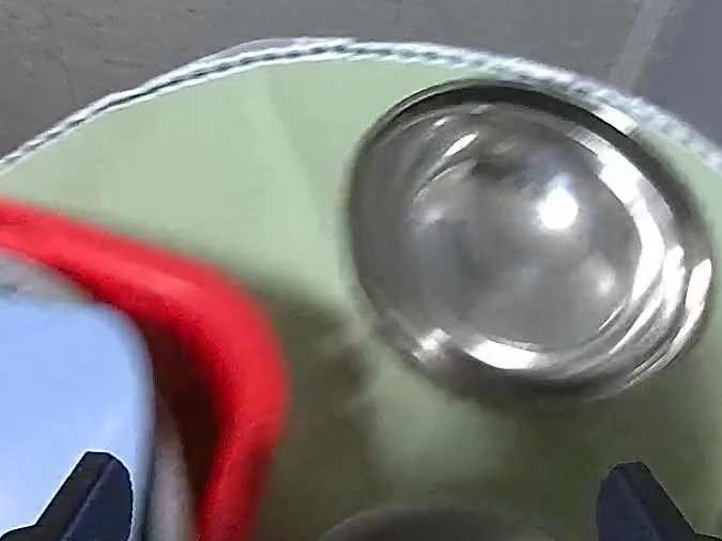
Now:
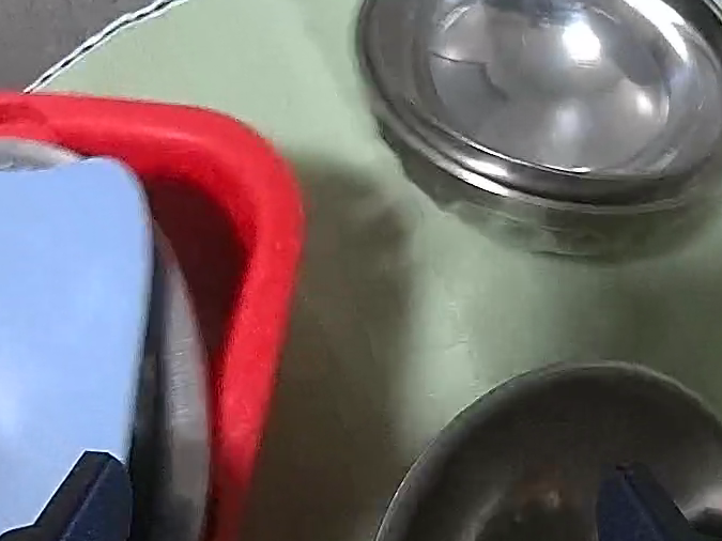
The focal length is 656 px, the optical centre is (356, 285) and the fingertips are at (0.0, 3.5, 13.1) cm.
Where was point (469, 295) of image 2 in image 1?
[422, 442]
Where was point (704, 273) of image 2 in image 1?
[647, 433]
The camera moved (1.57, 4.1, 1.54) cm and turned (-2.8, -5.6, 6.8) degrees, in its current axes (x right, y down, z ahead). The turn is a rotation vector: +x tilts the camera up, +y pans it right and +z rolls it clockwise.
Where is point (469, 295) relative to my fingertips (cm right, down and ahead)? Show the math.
In image 1: (422, 442)
Lens distortion: small
Corrected for the turn = (422, 442) rotated by (2.8, 5.6, -6.8) degrees = (503, 398)
Disparity in y = 398 - 295 = 103 px
Pixels from centre = 398 - 285 = 113 px
Depth = (focal length · move down - pixels from centre · move ahead) / disparity = (656 · 4.1 - 113 · 1.54) / 103 = (2689.6 - 174.02) / 103 = 2515.58 / 103 = 24.4 cm
Right of the camera = (x - centre x) · depth / focal length = (469 - 356) · 24.4 / 656 = 4.2 cm
Down from the camera = (y - centre y) · depth / focal length = (295 - 285) · 24.4 / 656 = 0.4 cm
From the fingertips = (right, down, depth) - fingertips = (4.2, 0.4, 24.4) - (0.0, 3.5, 13.1) = (4.2, -3.1, 11.3) cm
Between the fingers? no
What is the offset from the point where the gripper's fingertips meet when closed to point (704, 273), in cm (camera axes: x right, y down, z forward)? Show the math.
In image 1: (647, 433)
Lens distortion: too large to triangulate
Estimated depth ≈ 25.4 cm
Right of the camera ≈ 15.0 cm
Down from the camera ≈ -0.5 cm
From the fingertips = (right, down, depth) - fingertips = (15.0, -0.5, 25.4) - (0.0, 3.5, 13.1) = (15.0, -4.0, 12.3) cm
Between the fingers? no
